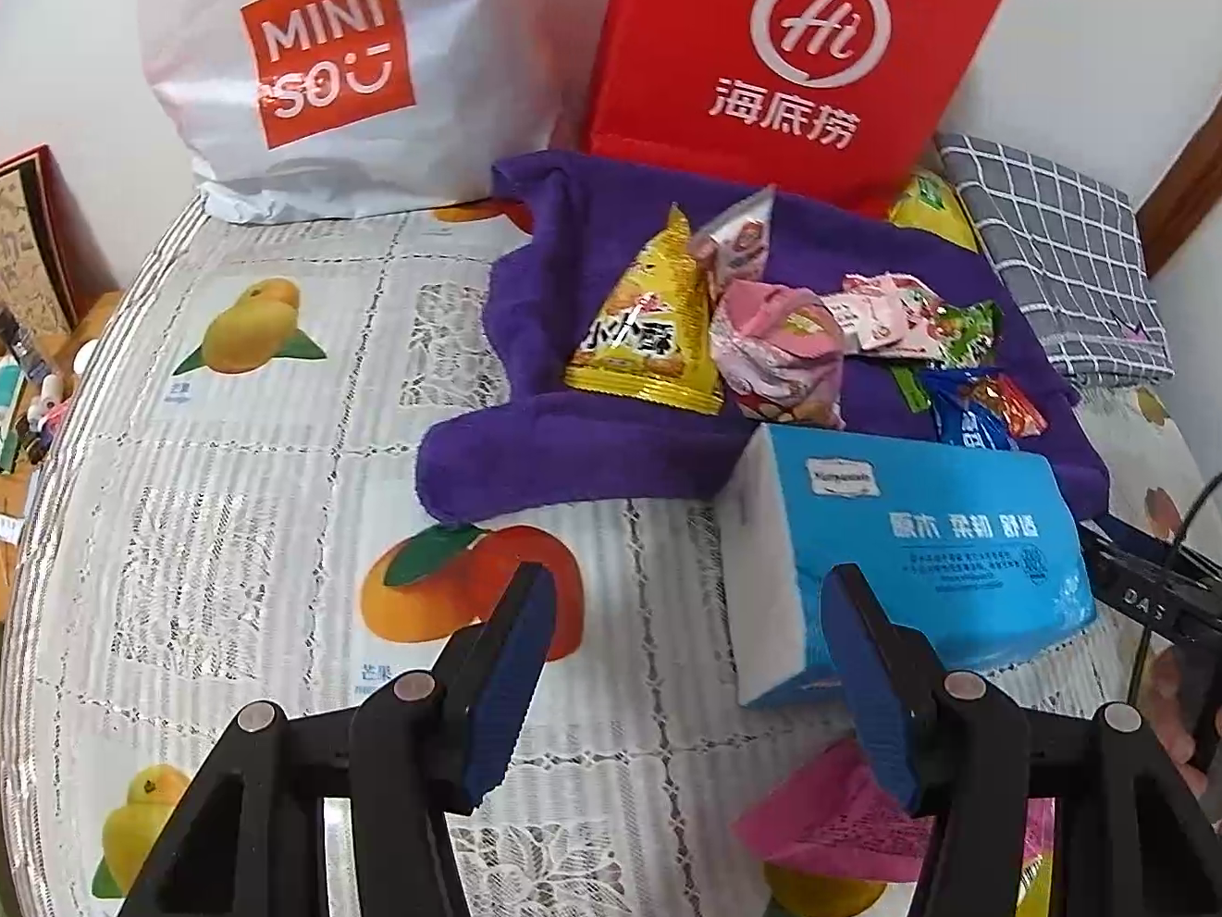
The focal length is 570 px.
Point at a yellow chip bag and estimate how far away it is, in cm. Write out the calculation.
Pixel: (642, 334)
Endpoints: (641, 400), (678, 208)
Apparent span = √((678 - 641)² + (400 - 208)²) = 196 px
Physical span ≈ 8.7 cm
Depth = focal length · physical span / apparent span = 570 · 8.7 / 196 = 25.3 cm
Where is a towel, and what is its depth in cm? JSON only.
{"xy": [549, 454], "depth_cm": 19.6}
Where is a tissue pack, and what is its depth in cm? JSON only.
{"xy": [930, 556], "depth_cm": 17.8}
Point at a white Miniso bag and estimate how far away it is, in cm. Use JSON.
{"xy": [327, 38], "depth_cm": 18.9}
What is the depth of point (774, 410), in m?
0.242
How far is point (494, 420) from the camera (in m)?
0.189
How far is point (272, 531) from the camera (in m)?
0.174
